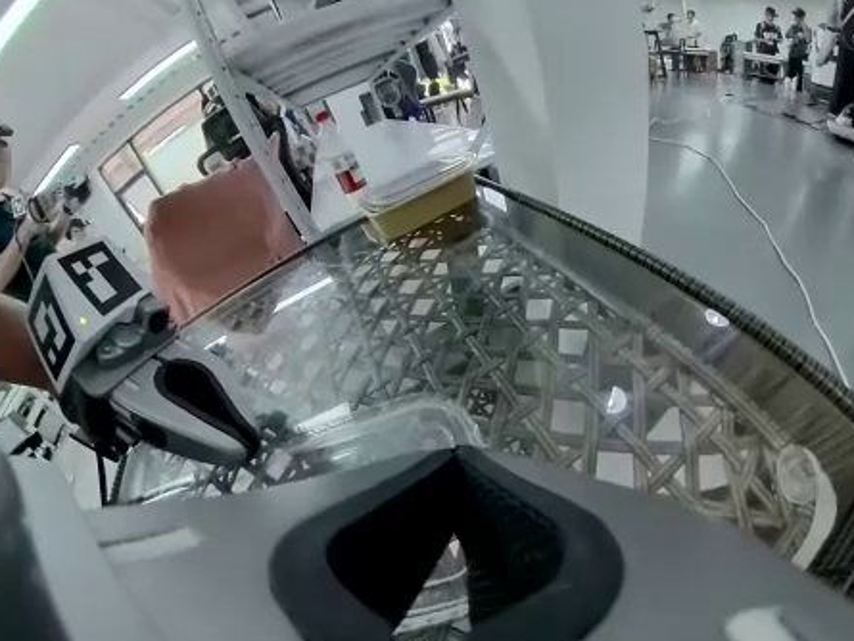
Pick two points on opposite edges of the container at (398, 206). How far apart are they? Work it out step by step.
Actual size ≈ 15.7 cm
Edges: (368, 220), (473, 167)
Size in the image = sqrt((473 - 368)^2 + (220 - 167)^2) = 118 px
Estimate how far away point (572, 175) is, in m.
0.456
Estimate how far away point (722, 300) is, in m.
0.167
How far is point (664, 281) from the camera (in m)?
0.202
